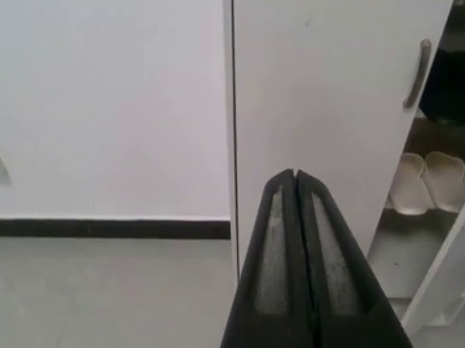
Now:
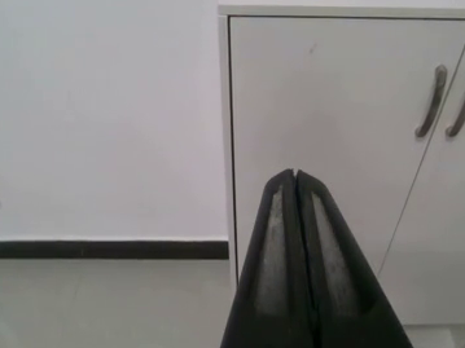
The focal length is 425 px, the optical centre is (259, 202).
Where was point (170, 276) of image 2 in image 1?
[173, 254]
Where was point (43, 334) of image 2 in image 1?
[52, 307]
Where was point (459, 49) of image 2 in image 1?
[441, 24]
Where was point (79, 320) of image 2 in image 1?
[86, 294]
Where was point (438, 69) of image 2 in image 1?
[423, 43]
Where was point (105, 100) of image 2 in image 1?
[114, 80]
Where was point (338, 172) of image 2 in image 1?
[332, 142]
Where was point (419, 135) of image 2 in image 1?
[406, 106]
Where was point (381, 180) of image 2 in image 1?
[372, 150]
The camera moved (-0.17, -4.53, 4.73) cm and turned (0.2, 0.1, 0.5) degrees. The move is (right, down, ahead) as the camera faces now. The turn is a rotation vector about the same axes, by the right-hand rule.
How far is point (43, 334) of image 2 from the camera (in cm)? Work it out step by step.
Same point in image 1: (52, 307)
Lens distortion: small
With the camera's turn undone = (52, 307) rotated by (-0.2, -0.1, -0.5) degrees = (52, 310)
Shift in y = 310 − 334 = -24 px
Pixels from centre = 310 − 202 = 108 px
Depth = (focal length × move down − pixels from centre × move ahead) ÷ shift = (425 × (-4.53) − 108 × 4.73) ÷ (-24) = (-1925.25 − 510.84) ÷ (-24) = -2436.09 ÷ (-24) = 101.5 cm
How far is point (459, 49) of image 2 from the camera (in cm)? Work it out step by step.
Same point in image 1: (441, 24)
Lens distortion: small
With the camera's turn undone = (441, 24) rotated by (-0.2, -0.1, -0.5) degrees = (438, 24)
Shift in y = 24 − 49 = -25 px
Pixels from centre = 24 − 202 = -178 px
Depth = (focal length × move down − pixels from centre × move ahead) ÷ shift = (425 × (-4.53) − (-178) × 4.73) ÷ (-25) = (-1925.25 − (-841.94)) ÷ (-25) = -1083.31 ÷ (-25) = 43.3 cm
